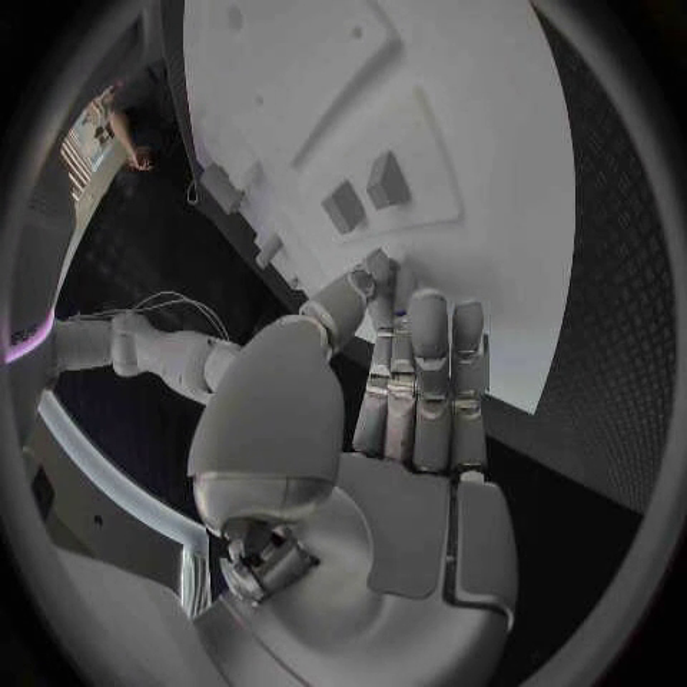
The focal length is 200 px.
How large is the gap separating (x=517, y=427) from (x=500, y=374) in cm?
9.0

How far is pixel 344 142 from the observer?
3.34 inches

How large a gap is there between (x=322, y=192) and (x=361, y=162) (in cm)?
5.0

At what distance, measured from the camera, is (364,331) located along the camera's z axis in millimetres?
278

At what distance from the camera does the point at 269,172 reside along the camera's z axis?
147mm

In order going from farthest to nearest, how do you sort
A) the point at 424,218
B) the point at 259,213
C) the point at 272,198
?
the point at 259,213 > the point at 272,198 > the point at 424,218

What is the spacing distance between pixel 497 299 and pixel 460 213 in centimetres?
4.8

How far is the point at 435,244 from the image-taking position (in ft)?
0.330

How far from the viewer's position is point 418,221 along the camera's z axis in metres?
0.089

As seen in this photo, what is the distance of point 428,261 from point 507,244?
0.051m

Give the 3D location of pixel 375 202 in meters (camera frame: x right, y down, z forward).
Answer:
(0.013, -0.051, 0.078)

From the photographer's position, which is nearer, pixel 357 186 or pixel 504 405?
pixel 357 186

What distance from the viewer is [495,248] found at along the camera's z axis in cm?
7.5

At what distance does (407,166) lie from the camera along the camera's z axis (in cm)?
7.1

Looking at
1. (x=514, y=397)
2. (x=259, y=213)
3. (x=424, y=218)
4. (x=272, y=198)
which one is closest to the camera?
(x=424, y=218)

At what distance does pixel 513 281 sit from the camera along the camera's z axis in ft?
0.259

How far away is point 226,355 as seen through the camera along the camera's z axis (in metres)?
0.326

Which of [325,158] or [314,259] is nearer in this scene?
[325,158]

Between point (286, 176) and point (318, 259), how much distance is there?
0.088 metres

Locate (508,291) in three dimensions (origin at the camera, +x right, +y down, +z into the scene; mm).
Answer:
(90, -24, 85)

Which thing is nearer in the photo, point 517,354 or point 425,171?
point 425,171

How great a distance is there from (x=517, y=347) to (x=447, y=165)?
0.347 feet

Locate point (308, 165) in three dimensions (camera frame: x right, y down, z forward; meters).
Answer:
(-0.027, -0.103, 0.115)
